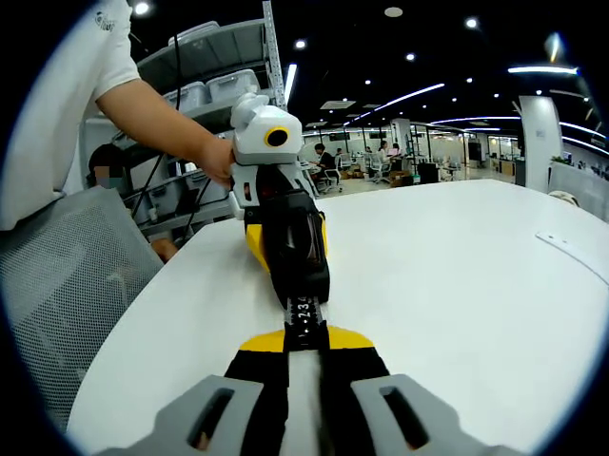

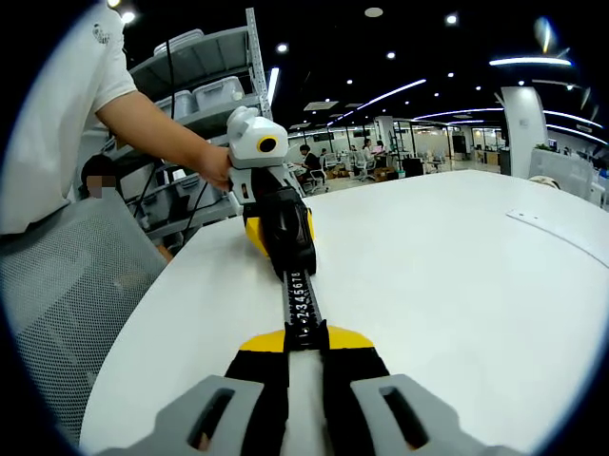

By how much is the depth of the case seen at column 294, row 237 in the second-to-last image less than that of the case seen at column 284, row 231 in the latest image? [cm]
3.7

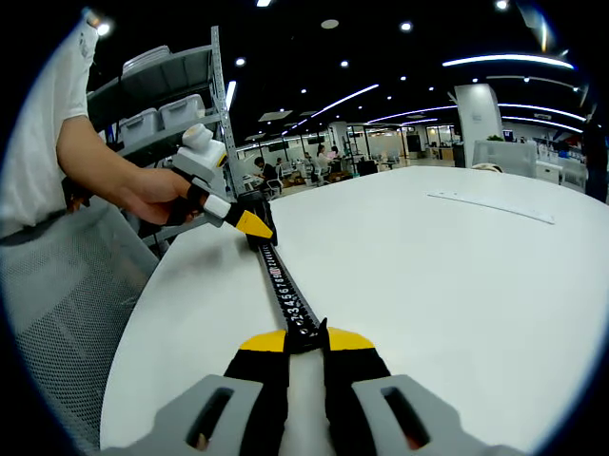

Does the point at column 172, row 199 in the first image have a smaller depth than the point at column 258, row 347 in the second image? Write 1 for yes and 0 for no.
0

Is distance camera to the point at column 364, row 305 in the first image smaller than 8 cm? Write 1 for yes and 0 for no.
0

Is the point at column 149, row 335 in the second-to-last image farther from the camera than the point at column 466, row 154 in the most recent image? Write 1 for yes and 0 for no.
0

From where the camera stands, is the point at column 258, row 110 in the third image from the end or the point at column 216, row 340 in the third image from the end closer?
point at column 216, row 340 in the third image from the end

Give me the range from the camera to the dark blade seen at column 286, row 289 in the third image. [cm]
17.0

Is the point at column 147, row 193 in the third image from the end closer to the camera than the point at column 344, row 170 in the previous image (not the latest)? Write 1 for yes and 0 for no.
1

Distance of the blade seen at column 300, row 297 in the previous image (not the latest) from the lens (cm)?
15.0

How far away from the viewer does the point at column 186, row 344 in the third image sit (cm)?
13.3

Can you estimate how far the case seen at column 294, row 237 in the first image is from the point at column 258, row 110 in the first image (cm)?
14.6

